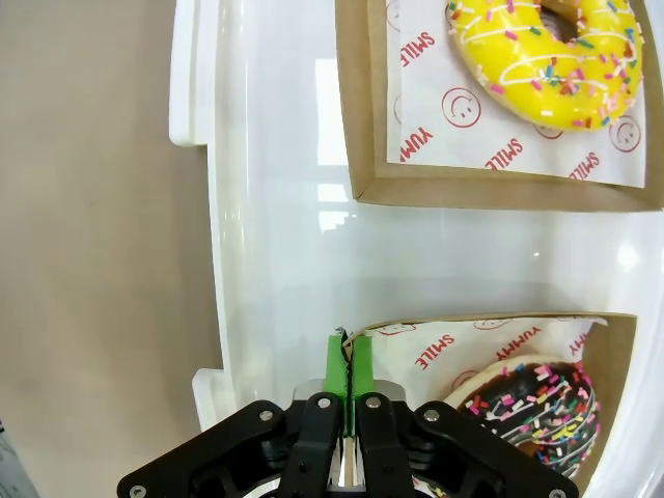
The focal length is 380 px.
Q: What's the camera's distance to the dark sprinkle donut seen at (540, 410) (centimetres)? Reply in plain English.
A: In this image, the depth of the dark sprinkle donut seen at (540, 410) is roughly 14.1 cm.
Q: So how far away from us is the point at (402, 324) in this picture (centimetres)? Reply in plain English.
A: Looking through the camera, the point at (402, 324) is about 16.4 cm away.
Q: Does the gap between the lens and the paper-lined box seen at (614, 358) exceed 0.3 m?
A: No.
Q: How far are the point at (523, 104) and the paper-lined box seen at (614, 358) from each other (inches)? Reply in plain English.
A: A string stretched from the point at (523, 104) to the paper-lined box seen at (614, 358) would measure 5.2 in.
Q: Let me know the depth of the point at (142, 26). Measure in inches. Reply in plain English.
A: In camera coordinates, the point at (142, 26) has a depth of 5.9 in.
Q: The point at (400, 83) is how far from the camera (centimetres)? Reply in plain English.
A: The point at (400, 83) sits 14.3 cm from the camera.
